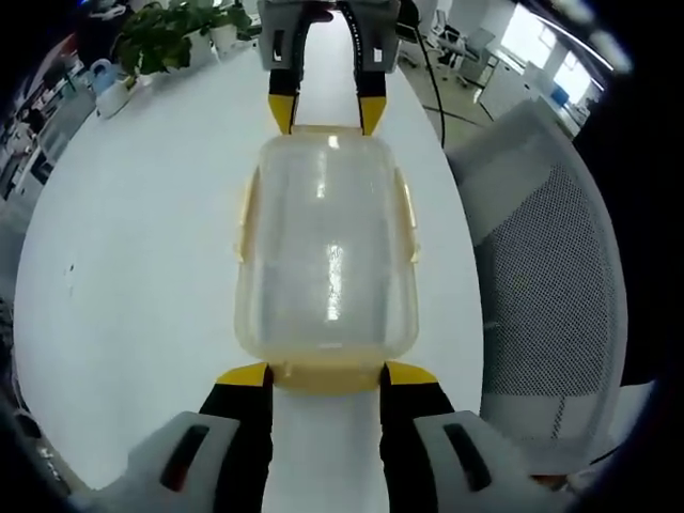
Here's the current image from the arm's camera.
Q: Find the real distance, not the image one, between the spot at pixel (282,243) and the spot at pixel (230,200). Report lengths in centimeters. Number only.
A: 10.3
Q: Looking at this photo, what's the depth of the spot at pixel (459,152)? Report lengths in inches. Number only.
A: 10.7
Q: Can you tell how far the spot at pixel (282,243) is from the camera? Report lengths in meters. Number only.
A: 0.177
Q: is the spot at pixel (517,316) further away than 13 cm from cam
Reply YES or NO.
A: YES.
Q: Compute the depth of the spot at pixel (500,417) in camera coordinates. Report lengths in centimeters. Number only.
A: 16.3
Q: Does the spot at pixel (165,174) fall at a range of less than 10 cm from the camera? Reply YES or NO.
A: NO.
